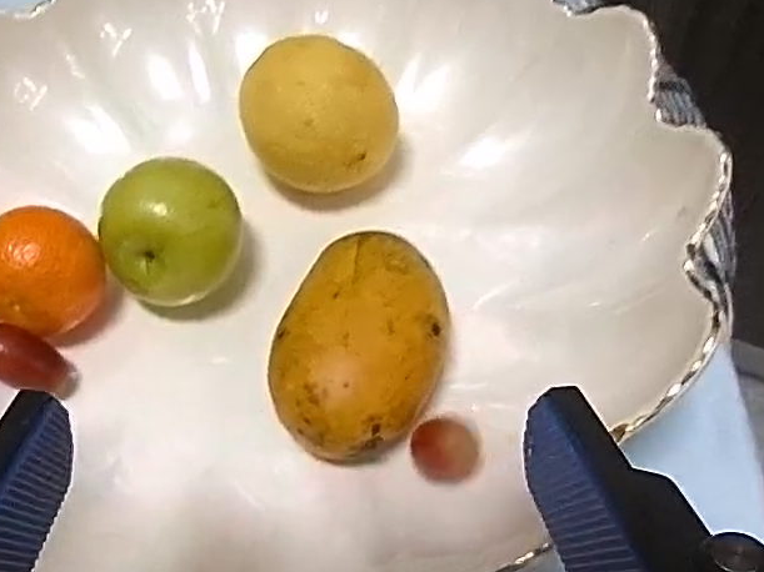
In image terms, the vertical direction the scalloped white bowl at pixel (559,209) must move to reach the yellowish fruit at pixel (316,108) is up.
In the frame, the scalloped white bowl at pixel (559,209) relative to the yellowish fruit at pixel (316,108) is on the right.
